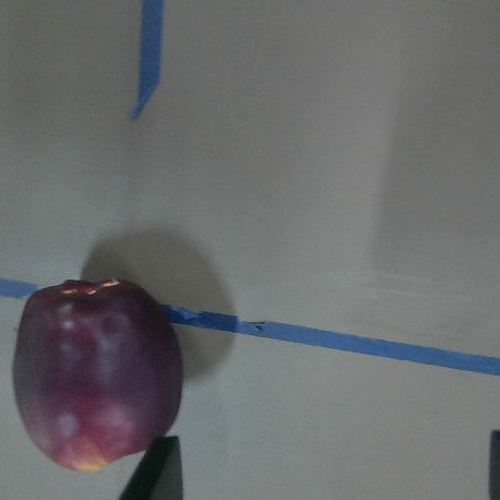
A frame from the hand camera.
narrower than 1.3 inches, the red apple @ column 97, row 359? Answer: nope
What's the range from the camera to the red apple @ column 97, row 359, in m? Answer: 0.222
